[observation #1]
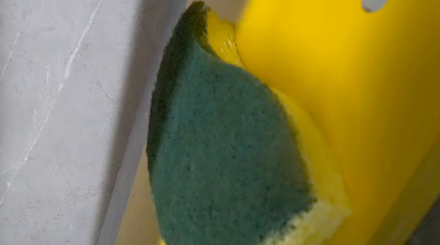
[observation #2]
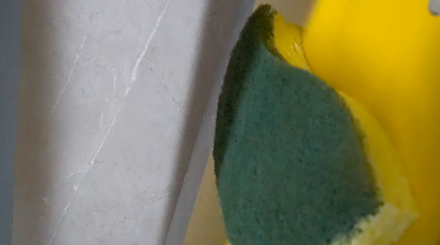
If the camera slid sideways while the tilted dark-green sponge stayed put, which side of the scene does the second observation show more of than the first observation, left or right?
Left
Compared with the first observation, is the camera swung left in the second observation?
Yes
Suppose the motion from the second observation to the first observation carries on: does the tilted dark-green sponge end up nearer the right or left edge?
Left
